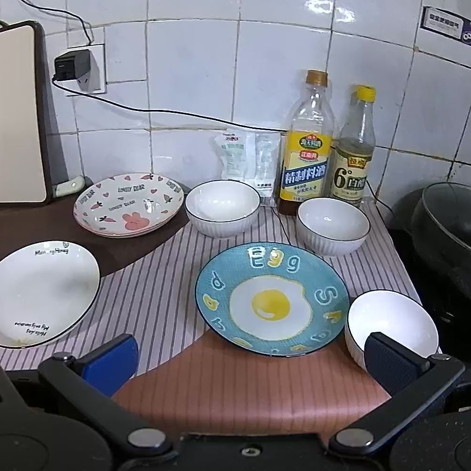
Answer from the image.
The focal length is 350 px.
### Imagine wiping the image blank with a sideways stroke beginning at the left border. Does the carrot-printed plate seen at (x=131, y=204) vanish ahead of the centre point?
yes

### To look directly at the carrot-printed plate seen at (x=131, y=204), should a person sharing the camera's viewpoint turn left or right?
left

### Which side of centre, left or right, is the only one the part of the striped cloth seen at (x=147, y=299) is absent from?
right

